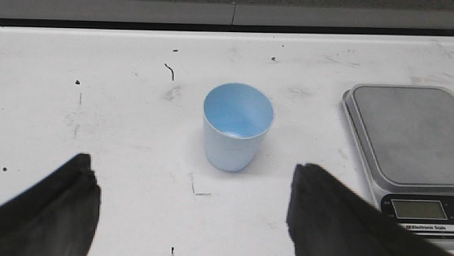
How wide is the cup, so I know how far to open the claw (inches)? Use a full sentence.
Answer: A grasp on the cup requires a jaw opening of about 2.7 in.
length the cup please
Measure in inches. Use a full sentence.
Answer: The actual length of the cup is close to 3.9 in.
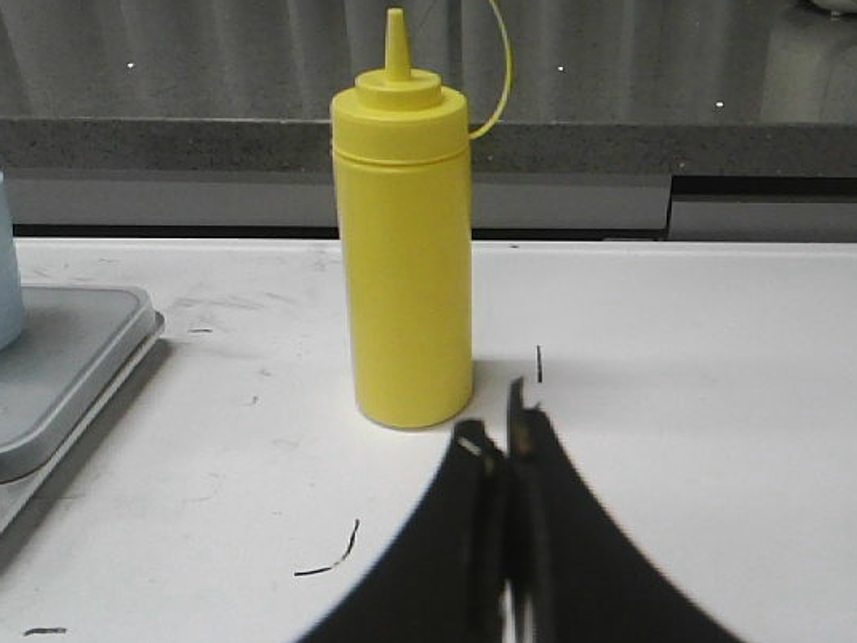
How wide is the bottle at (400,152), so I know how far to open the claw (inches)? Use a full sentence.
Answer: A grasp on the bottle at (400,152) requires a jaw opening of about 2.4 in.
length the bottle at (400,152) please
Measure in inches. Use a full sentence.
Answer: The actual length of the bottle at (400,152) is close to 7.8 in.
